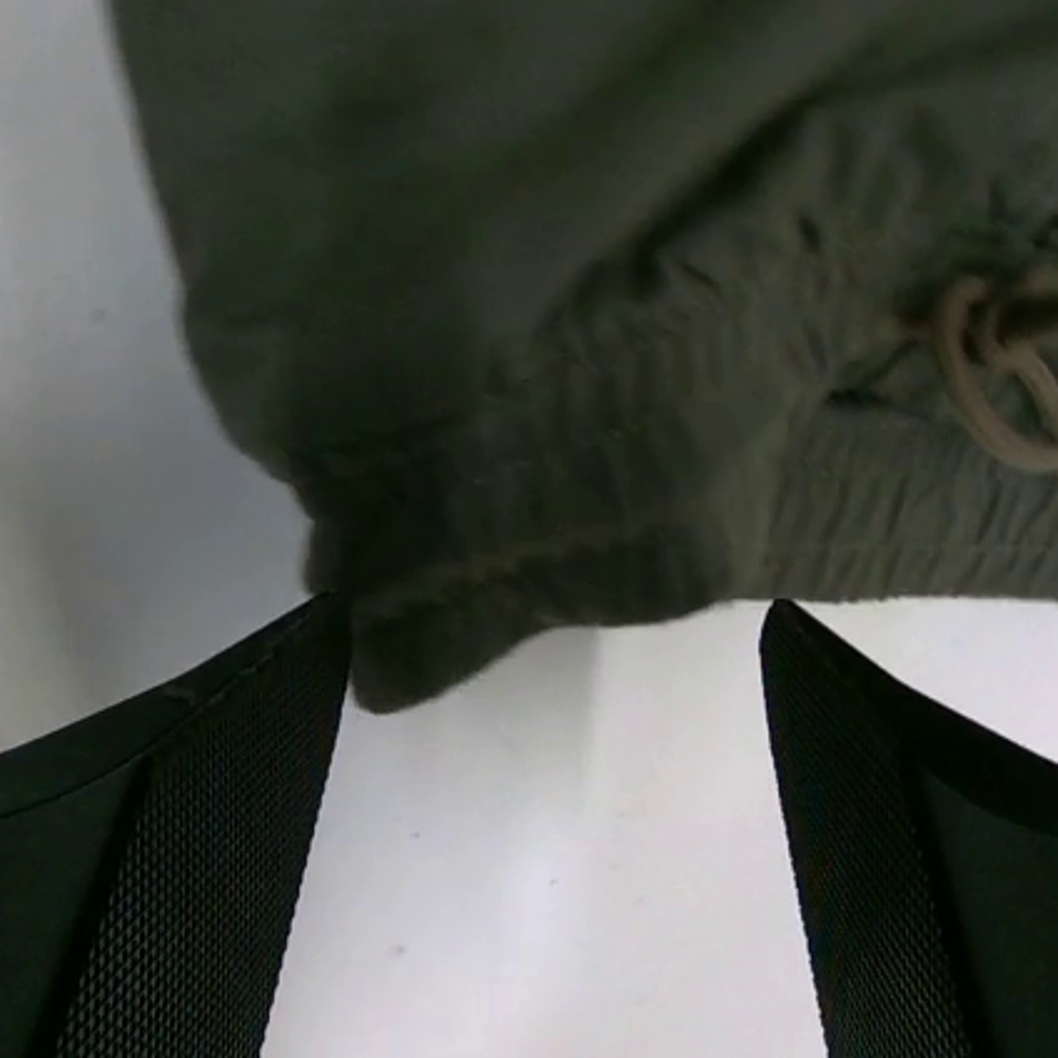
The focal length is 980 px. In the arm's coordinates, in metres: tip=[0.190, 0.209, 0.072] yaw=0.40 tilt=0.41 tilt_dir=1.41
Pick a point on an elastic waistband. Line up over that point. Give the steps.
Elastic waistband: pixel (769, 502)
Spot straight below the gripper: (514, 495)
Offset right in the image ≈ 0.058 m
Offset up in the image ≈ -0.018 m
Image right, in the arm's axes = (cos(yaw), sin(yaw)) = (cos(0.40), sin(0.40)) = (0.921, 0.389)
Image up, in the arm's axes = (-sin(yaw), cos(yaw)) = (-0.389, 0.921)
Move = offset right × image right + offset up × image up = 0.058 × (0.921, 0.389) + (-0.018) × (-0.389, 0.921) = (0.060, 0.006) m
New position = tip + move = (0.190, 0.209) + (0.060, 0.006) = (0.250, 0.215) m
Length of the move = √(0.060² + 0.006²) = 0.060 m
Lined up already (within 0.02 m)? 0.060 ≥ 0.02, so no
